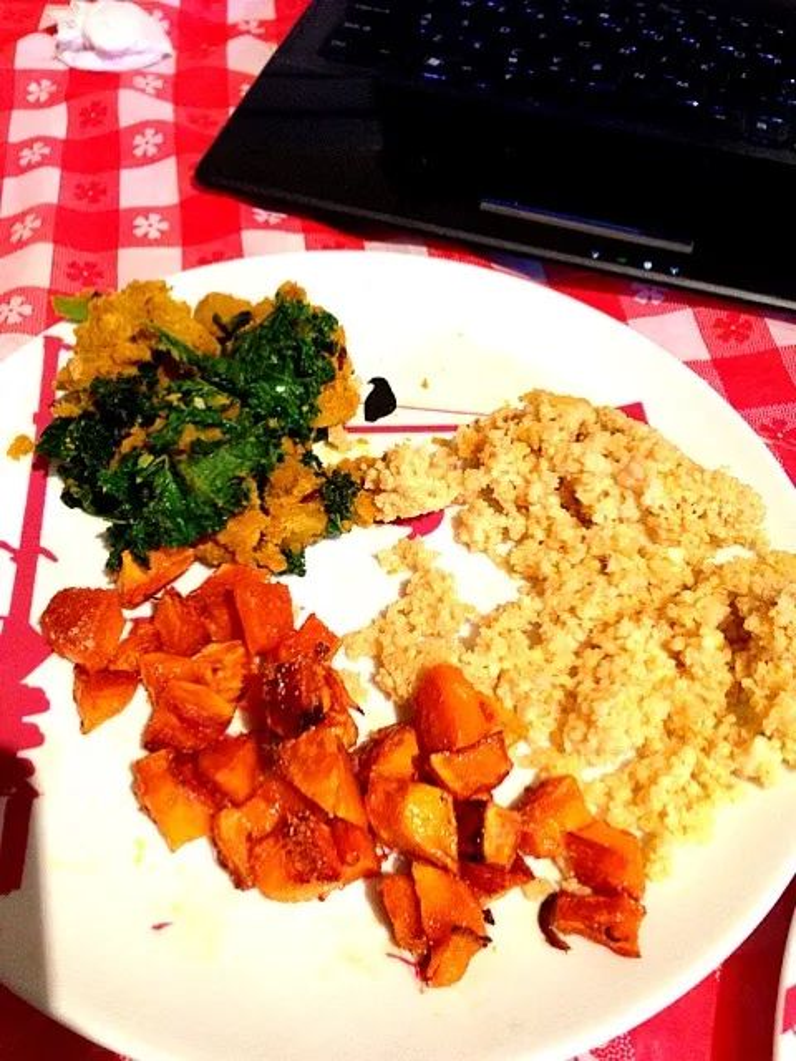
The physical length of the sweet potato chunk at (x=171, y=799) comes to roughly 2.8 centimeters.
From the look of it, the green leafy vegetable at (x=198, y=430) is 46.9 centimeters from the camera.
The sweet potato chunk at (x=171, y=799) lies at roughly 41.8 centimeters from the camera.
